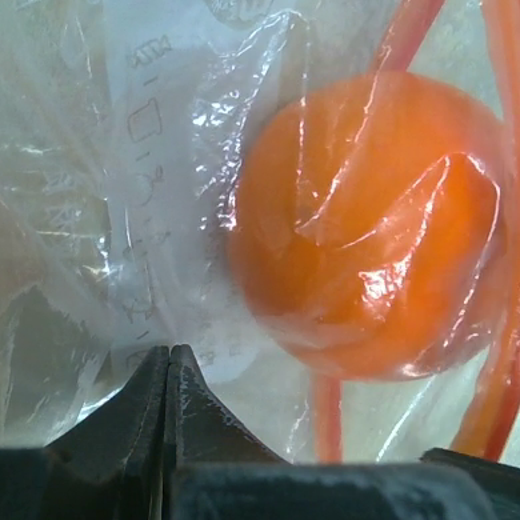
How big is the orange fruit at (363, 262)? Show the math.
Physical size ≈ 7.4 cm
Edge pixels: (359, 377), (372, 74)
Apparent size = √((372 - 359)² + (377 - 74)²) = 303 px
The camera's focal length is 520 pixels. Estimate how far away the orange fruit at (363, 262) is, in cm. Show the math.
Depth = focal length × physical size / apparent size = 520 × 7.4 / 303 = 12.7 cm
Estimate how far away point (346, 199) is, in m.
0.116
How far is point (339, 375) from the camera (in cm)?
13.7
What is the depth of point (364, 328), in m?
0.123
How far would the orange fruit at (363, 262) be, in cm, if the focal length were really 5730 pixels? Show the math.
Depth = focal length × physical size / apparent size = 5730 × 7.4 / 303 = 139.9 cm
